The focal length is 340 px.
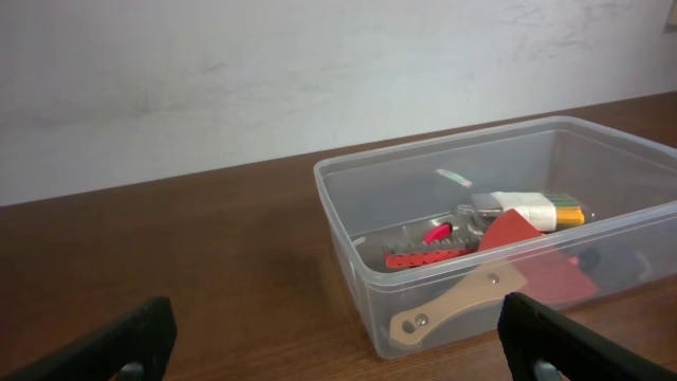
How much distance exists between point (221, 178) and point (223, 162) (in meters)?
0.045

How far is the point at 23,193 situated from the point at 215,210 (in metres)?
0.350

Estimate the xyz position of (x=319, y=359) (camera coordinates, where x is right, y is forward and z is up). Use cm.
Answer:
(-1.6, 27.3, -13.4)

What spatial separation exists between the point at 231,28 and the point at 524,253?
501 mm

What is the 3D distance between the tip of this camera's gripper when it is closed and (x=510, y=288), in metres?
0.197

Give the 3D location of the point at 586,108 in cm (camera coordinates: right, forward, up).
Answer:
(51.9, 71.5, 17.4)

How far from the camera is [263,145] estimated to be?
61.2cm

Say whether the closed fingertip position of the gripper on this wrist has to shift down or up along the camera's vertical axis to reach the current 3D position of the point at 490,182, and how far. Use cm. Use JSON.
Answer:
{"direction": "up", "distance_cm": 4.5}

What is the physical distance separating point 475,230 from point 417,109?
1.133 ft

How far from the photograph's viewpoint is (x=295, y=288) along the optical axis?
0.344 meters

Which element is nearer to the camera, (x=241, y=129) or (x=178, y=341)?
(x=178, y=341)

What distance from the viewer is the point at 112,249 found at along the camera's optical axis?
0.428 meters

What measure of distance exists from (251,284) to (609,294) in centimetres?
33.5

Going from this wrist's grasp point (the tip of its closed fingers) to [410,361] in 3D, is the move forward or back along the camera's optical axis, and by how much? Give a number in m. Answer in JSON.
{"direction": "forward", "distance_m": 0.170}

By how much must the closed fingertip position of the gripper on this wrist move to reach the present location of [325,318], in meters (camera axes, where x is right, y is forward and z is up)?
(-0.012, 0.213, -0.080)

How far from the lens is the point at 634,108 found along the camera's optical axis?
27.16 inches

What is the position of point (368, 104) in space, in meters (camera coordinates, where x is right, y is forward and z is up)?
(0.052, 0.619, 0.157)

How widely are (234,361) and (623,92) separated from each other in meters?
0.900

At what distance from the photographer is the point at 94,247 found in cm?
43.6

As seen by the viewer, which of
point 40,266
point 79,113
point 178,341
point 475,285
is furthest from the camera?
point 79,113

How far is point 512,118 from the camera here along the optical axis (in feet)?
2.293

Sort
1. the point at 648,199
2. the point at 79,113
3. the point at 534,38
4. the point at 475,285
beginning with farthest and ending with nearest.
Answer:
the point at 534,38
the point at 79,113
the point at 648,199
the point at 475,285

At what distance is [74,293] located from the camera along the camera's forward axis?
1.191ft

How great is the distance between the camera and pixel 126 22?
48.5cm

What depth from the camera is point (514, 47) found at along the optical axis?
0.630 metres

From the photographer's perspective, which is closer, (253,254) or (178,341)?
(178,341)

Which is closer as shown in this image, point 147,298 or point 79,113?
point 147,298
